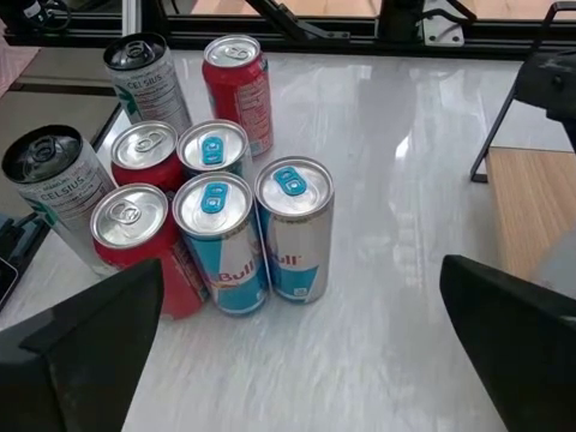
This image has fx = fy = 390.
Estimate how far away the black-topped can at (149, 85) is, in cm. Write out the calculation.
Actual span ≈ 5.2 cm
Edge pixels: (118, 97), (176, 76)
Span in pixels = √((176 − 118)² + (97 − 76)²) = 62 px
Depth = focal length × actual span ÷ span in pixels = 390 × 5.2 ÷ 62 = 32.7 cm
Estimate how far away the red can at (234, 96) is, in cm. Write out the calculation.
Actual span ≈ 5.8 cm
Edge pixels: (210, 99), (269, 93)
Span in pixels = √((269 − 210)² + (99 − 93)²) = 59 px
Depth = focal length × actual span ÷ span in pixels = 390 × 5.8 ÷ 59 = 38.3 cm
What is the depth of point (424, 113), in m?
0.475
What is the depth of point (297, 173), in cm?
25.8
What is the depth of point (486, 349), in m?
0.089
